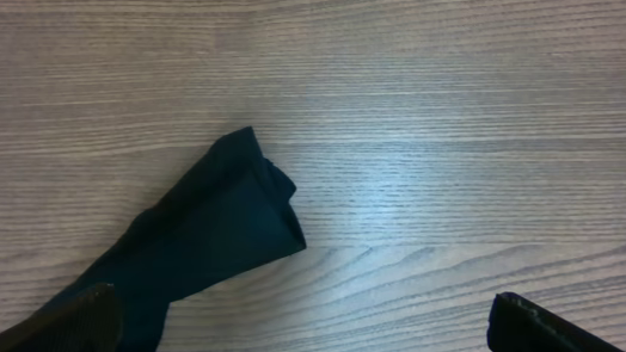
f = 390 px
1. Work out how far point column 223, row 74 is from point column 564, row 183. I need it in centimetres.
31.6 centimetres or so.
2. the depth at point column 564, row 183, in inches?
Point column 564, row 183 sits about 13.6 inches away.
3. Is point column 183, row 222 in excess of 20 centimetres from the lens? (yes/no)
yes
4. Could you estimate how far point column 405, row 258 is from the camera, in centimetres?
That's 33.2 centimetres.
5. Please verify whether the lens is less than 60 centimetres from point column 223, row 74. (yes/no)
yes
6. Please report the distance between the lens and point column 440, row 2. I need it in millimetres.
It's roughly 352 millimetres from the lens.
